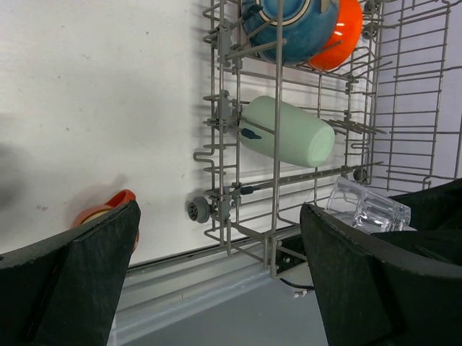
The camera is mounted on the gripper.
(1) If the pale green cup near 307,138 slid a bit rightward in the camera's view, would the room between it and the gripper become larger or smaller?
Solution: larger
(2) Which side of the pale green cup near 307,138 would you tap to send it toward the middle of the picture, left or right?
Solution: right
